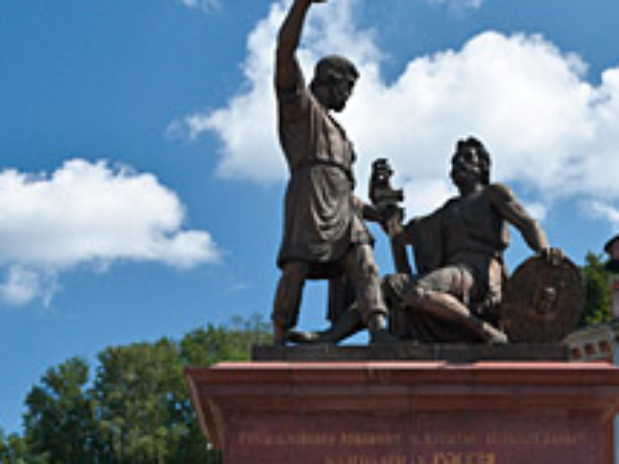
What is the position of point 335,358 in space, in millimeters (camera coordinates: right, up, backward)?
(242, -1182, -18769)

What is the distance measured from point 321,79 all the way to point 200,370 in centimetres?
357

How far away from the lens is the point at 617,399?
18.5 metres

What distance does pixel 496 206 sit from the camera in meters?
20.2

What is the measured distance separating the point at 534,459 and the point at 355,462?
64.2 inches

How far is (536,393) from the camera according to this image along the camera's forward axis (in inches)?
722

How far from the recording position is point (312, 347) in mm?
18929

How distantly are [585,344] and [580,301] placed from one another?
127ft

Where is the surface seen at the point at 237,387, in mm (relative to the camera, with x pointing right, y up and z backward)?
(-655, -1415, -18314)

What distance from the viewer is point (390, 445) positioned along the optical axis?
1838 centimetres

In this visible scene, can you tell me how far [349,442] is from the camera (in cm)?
1842

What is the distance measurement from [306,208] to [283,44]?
63.9 inches

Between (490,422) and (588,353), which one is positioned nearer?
(490,422)

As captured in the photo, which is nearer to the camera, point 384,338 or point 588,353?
point 384,338

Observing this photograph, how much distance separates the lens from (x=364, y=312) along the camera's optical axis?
19.5 metres

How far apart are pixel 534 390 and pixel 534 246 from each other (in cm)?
203

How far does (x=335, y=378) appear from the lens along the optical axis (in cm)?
1836

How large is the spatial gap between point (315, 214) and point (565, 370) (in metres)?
3.13

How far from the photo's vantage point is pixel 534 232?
19917mm

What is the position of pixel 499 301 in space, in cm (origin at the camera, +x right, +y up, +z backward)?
(187, -68, -1977)
